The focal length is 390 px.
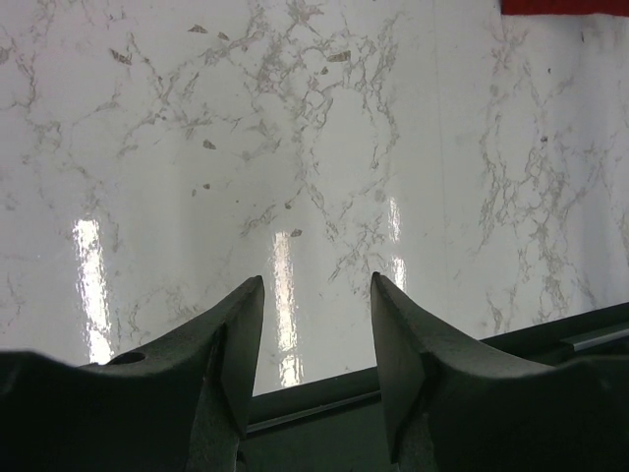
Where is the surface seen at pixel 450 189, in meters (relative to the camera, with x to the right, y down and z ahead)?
(0.140, -0.052, 0.412)

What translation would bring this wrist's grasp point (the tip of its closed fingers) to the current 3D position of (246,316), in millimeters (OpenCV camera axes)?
(-20, 5, -35)

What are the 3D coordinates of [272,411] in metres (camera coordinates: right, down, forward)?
(-0.043, 0.156, 0.344)

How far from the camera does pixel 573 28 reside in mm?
481

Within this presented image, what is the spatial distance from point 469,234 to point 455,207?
0.116 ft

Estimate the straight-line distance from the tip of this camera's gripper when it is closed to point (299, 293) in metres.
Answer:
0.203

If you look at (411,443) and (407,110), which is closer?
(411,443)

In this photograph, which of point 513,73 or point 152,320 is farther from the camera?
point 513,73

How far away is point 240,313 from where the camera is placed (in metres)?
0.105

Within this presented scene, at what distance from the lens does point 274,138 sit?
0.334 m

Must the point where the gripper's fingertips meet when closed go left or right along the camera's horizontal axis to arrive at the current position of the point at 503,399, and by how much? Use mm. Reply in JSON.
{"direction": "right", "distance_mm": 24}

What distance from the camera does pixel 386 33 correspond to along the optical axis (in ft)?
1.228

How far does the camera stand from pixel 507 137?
17.39 inches

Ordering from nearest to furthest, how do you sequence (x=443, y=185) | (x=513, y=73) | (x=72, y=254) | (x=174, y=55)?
(x=72, y=254) < (x=174, y=55) < (x=443, y=185) < (x=513, y=73)

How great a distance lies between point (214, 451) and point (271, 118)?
11.50 inches

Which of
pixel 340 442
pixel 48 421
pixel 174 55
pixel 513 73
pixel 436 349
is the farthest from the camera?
pixel 513 73

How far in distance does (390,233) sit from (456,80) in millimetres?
183

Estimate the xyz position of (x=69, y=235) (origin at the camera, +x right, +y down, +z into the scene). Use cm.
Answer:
(-18.2, -0.1, 27.6)

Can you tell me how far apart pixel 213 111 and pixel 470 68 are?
0.283m

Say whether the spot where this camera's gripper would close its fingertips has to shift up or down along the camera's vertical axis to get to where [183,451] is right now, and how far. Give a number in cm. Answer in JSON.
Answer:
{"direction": "down", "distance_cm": 2.0}

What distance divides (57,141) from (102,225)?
0.066 metres

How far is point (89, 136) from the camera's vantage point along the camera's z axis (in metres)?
0.279

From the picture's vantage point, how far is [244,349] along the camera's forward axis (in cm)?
11.1

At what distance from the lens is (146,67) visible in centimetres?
29.2

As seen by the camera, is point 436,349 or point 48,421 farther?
point 436,349

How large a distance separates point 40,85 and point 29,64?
0.014m

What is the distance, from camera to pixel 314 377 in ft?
1.173
